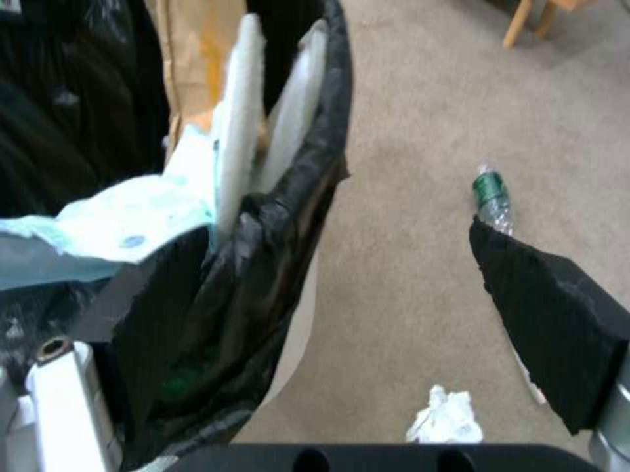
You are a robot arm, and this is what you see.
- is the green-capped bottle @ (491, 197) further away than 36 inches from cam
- no
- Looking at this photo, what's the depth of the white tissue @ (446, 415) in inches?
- 17.9 inches
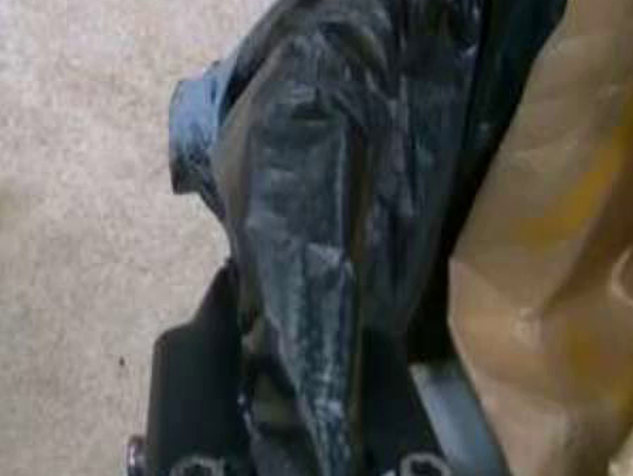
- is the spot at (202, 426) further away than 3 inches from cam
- yes
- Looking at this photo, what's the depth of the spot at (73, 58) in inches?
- 28.3 inches
